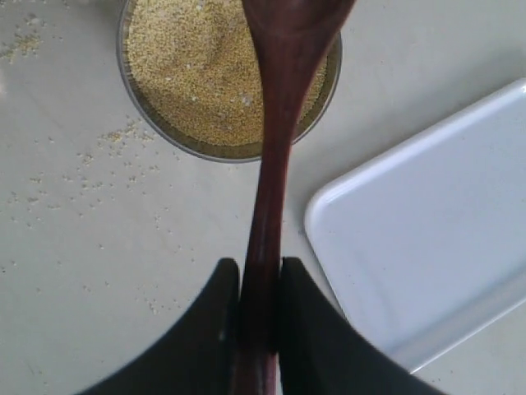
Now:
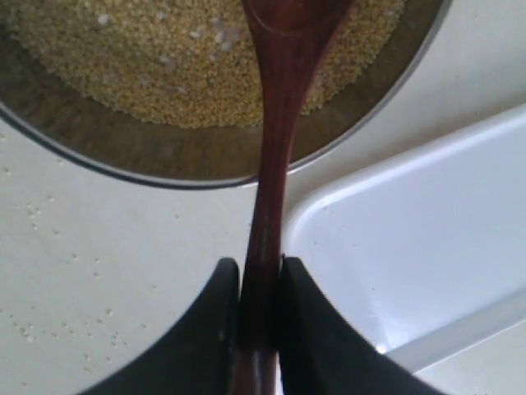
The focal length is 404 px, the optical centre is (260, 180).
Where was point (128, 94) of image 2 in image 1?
[205, 132]
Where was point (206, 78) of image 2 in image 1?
[240, 121]
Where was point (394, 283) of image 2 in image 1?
[399, 263]
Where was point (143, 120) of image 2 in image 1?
[213, 144]
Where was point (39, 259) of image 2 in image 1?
[159, 249]
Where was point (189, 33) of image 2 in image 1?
[230, 100]
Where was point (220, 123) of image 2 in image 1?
[250, 142]
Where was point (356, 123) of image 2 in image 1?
[313, 123]
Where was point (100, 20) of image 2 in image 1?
[193, 99]
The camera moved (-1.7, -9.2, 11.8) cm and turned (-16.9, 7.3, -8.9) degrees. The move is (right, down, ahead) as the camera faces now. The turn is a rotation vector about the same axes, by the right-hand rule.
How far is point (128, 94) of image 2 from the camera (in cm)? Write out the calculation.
In image 1: (205, 132)
Lens distortion: small
Corrected for the turn = (205, 132) rotated by (16.9, -7.3, 8.9) degrees = (163, -13)
Shift in y = -13 − 94 = -107 px
Pixels from centre = -13 − 180 = -193 px
Depth = (focal length × move down − pixels from centre × move ahead) / shift = (404 × (-9.2) − (-193) × 11.8) / (-107) = (-3716.8 − (-2277.4)) / (-107) = -1439.4 / (-107) = 13.5 cm
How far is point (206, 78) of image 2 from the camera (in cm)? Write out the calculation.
In image 1: (240, 121)
Lens distortion: small
Corrected for the turn = (240, 121) rotated by (16.9, -7.3, 8.9) degrees = (204, -19)
Shift in y = -19 − 78 = -97 px
Pixels from centre = -19 − 180 = -199 px
Depth = (focal length × move down − pixels from centre × move ahead) / shift = (404 × (-9.2) − (-199) × 11.8) / (-97) = (-3716.8 − (-2348.2)) / (-97) = -1368.6 / (-97) = 14.1 cm
